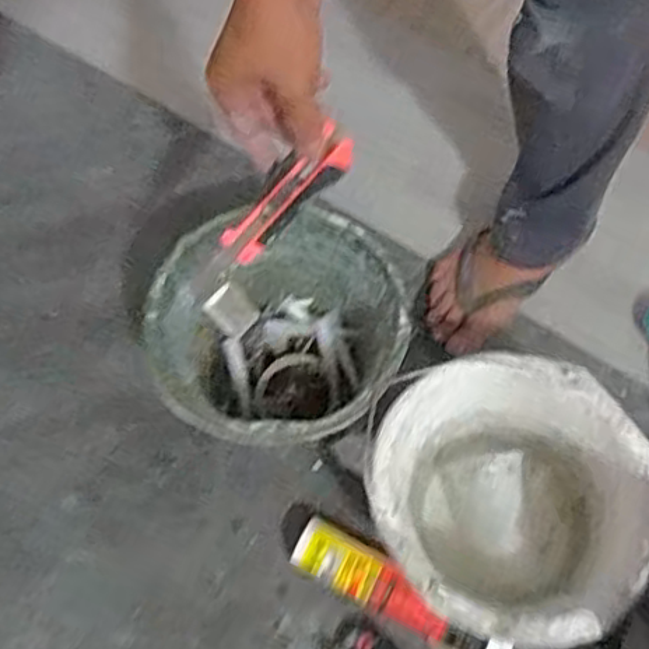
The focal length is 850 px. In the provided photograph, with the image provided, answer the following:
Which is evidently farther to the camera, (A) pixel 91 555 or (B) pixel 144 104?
(B) pixel 144 104

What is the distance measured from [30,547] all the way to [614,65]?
0.740m

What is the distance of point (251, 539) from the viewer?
906mm

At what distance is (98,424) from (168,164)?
0.353 metres

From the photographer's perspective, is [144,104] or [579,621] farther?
[144,104]

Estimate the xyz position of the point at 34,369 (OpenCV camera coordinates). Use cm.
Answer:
(-33.0, 4.9, 99.7)

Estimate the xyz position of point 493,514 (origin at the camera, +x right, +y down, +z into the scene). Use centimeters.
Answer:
(16.7, 18.5, 84.8)

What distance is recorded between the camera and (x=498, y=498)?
84.8 cm

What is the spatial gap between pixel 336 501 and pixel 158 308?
0.900 ft

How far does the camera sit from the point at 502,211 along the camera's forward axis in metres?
0.941

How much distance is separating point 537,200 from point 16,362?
61.4cm

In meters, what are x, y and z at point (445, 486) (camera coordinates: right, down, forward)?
(0.128, 0.168, 0.906)

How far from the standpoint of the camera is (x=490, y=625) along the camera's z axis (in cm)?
71.1

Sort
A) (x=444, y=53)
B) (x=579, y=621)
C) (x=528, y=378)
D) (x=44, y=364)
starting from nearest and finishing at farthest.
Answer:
(x=579, y=621) → (x=528, y=378) → (x=44, y=364) → (x=444, y=53)

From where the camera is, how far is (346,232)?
0.866 m

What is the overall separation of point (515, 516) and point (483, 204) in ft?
1.337

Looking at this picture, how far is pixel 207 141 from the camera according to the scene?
1124 mm

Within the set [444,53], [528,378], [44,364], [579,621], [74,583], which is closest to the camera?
[579,621]

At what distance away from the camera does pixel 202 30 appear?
1.230m

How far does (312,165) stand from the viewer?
606 mm

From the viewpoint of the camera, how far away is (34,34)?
125.7 cm

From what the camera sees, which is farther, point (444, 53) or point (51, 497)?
point (444, 53)

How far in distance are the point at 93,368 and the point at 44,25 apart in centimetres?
60.1
